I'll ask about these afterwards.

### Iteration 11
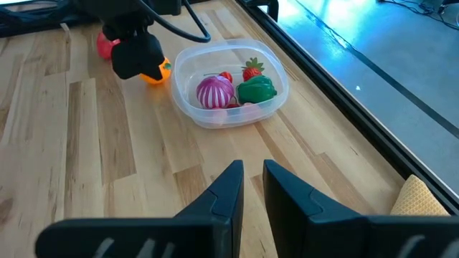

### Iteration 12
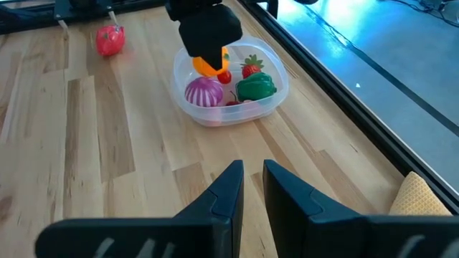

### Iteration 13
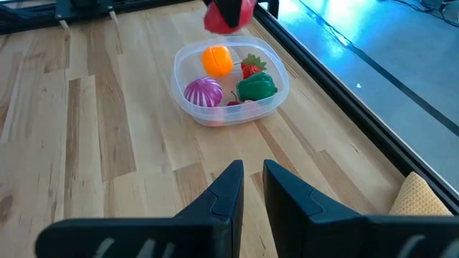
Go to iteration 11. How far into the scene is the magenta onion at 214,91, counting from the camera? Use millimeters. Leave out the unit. 347
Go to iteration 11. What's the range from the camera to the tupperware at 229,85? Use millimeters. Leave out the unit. 359
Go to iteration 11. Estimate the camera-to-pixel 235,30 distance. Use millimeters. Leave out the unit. 526
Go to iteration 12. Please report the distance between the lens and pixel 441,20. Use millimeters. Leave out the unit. 2320
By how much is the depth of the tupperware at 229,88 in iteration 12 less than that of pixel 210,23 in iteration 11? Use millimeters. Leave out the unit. 149
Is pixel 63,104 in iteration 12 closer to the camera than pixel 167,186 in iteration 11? no
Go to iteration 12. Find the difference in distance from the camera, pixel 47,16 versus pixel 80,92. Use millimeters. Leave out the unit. 120
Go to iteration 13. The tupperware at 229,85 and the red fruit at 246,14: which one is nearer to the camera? red fruit
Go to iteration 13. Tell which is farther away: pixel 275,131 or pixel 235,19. pixel 275,131
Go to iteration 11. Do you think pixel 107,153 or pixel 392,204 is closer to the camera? pixel 392,204
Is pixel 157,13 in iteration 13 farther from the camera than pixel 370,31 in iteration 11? no
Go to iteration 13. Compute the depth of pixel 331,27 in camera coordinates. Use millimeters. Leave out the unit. 2275
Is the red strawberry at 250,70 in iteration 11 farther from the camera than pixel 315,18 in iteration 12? no
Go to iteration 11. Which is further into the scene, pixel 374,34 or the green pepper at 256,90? pixel 374,34
